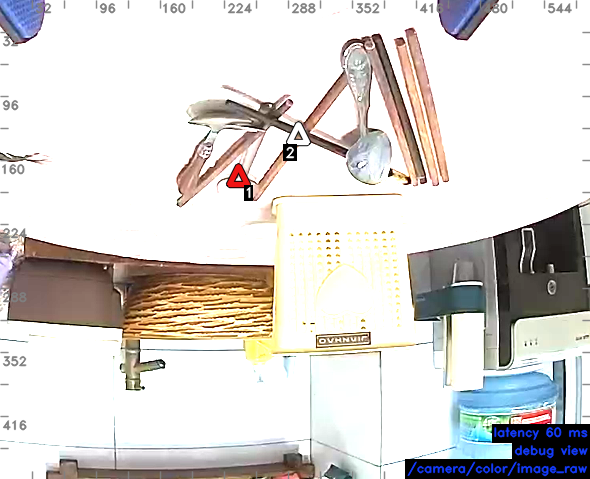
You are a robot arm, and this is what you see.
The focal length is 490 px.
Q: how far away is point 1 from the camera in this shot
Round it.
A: 40 centimeters
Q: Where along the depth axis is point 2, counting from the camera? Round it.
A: 30 centimeters
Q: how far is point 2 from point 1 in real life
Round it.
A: 11 centimeters
